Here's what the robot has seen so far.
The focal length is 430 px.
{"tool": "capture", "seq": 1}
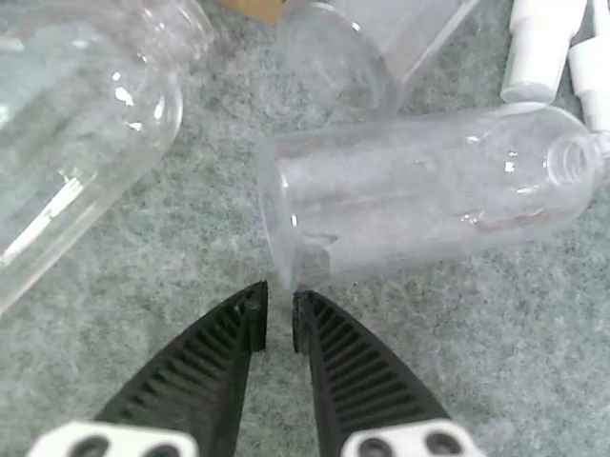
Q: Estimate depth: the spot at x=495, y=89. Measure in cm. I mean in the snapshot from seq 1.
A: Approximately 15 cm.
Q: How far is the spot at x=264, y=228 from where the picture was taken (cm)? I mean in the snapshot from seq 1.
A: Looks like 14 cm.
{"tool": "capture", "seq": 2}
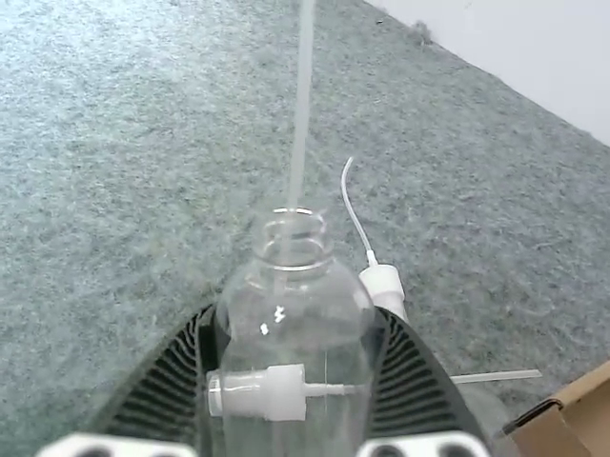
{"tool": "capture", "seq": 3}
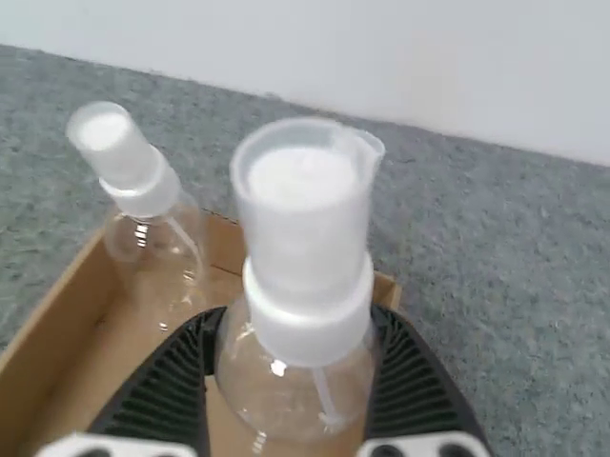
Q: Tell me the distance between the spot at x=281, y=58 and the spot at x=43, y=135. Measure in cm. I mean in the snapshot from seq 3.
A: About 23 cm, straight-line.
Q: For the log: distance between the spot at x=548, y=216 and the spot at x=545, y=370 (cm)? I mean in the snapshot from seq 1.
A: 5 cm
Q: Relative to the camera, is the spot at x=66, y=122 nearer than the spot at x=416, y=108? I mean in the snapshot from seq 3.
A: yes
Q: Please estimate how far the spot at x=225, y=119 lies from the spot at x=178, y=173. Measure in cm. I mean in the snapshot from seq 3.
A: Looks like 8 cm.
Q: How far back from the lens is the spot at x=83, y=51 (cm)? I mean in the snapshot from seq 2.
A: That's 33 cm.
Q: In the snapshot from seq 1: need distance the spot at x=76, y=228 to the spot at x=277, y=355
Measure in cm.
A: It's about 7 cm.
